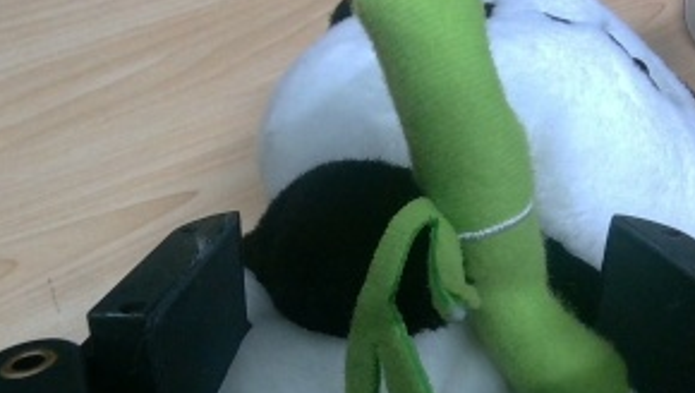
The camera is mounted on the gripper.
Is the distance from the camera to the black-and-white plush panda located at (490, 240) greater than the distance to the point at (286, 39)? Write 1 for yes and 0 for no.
0
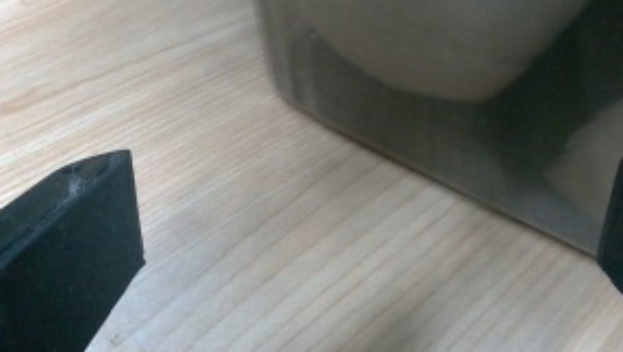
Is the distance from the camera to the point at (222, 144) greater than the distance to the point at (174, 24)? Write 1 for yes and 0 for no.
0
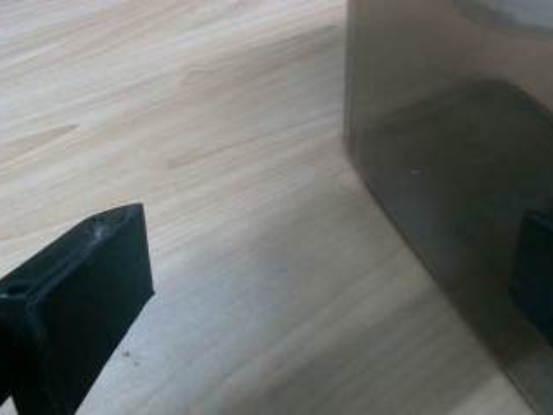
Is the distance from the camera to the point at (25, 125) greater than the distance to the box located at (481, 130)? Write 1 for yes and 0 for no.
1
